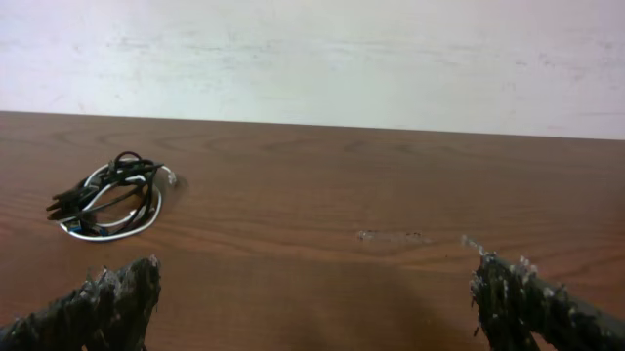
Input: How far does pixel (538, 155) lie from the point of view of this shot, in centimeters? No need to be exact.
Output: 51 centimeters
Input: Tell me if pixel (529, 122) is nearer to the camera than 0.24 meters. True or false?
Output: False
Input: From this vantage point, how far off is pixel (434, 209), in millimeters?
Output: 394 millimeters
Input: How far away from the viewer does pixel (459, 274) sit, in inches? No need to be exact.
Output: 12 inches
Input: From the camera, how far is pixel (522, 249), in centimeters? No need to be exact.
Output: 34 centimeters
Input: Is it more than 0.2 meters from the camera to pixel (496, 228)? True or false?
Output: True
